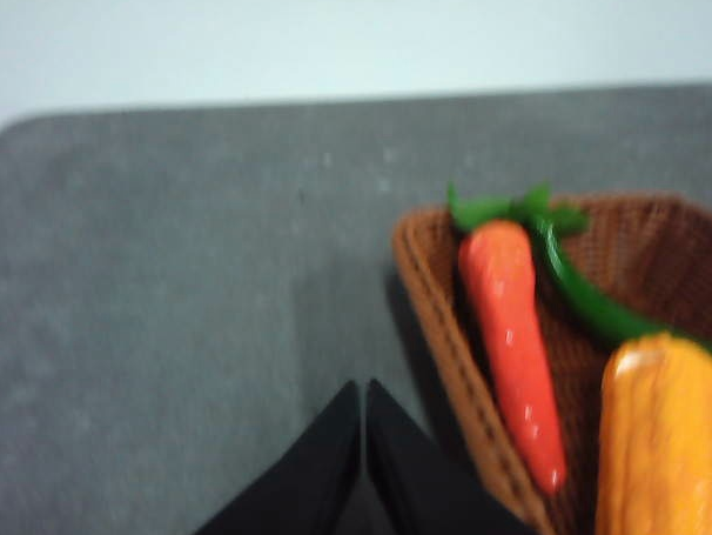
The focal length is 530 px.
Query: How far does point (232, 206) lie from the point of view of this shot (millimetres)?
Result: 470 millimetres
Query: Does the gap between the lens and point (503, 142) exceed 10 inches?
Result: yes
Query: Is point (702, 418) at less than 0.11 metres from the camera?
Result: no
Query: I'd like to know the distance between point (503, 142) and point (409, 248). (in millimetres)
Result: 348 millimetres
